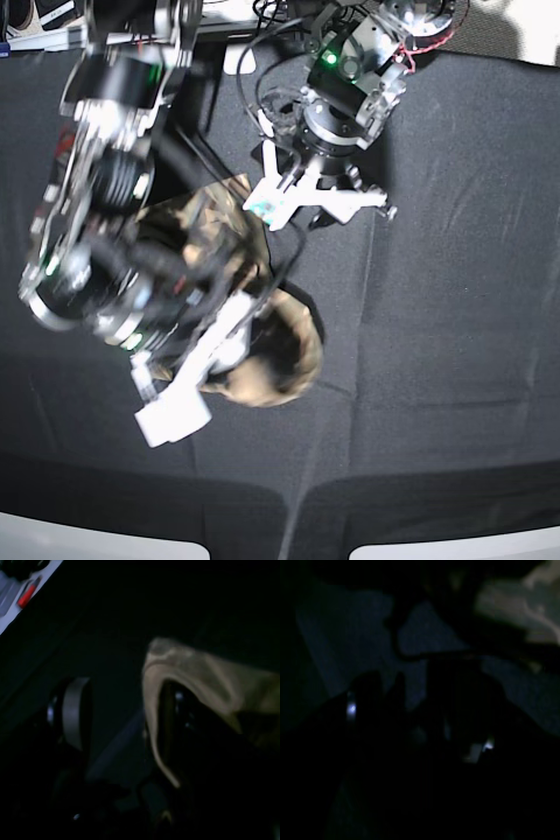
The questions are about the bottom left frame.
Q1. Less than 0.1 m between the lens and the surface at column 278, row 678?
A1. Nope.

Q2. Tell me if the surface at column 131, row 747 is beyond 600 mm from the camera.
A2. Nope.

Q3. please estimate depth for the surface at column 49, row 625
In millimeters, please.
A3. Approximately 435 mm.

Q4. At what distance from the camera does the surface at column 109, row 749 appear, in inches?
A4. Approximately 11.0 in.

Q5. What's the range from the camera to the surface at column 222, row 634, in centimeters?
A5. Approximately 29.7 cm.

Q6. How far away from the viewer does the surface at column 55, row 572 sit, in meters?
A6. Approximately 0.508 m.

